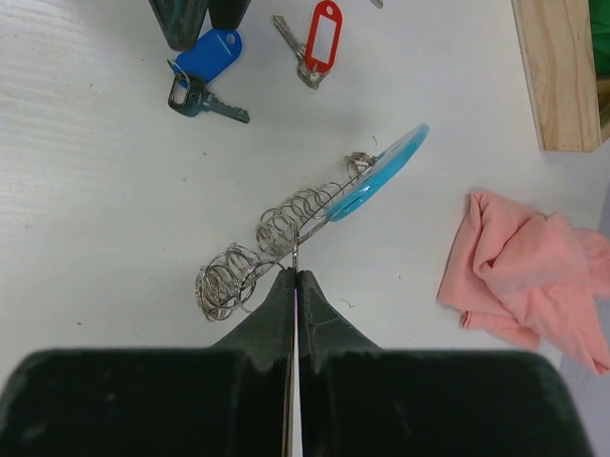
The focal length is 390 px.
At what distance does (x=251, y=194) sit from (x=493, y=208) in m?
0.225

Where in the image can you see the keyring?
(272, 232)

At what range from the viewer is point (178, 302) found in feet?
0.854

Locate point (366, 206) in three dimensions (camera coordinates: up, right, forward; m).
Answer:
(0.018, 0.050, 0.320)

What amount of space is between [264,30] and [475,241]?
256mm

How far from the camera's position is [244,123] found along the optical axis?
0.844ft

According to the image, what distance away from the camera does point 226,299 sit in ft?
0.892

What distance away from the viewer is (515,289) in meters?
0.370

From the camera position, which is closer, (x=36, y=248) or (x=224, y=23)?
(x=224, y=23)

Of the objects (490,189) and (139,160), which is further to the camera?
(490,189)

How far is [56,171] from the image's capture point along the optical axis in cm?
21.3

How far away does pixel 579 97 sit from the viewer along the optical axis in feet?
1.168

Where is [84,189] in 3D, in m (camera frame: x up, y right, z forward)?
(0.022, -0.125, 0.221)

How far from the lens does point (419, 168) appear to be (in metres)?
0.340

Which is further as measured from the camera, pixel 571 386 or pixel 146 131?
pixel 571 386

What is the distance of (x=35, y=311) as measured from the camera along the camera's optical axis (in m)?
0.221

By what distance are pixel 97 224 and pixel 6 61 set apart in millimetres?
92

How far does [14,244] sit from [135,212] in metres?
0.064
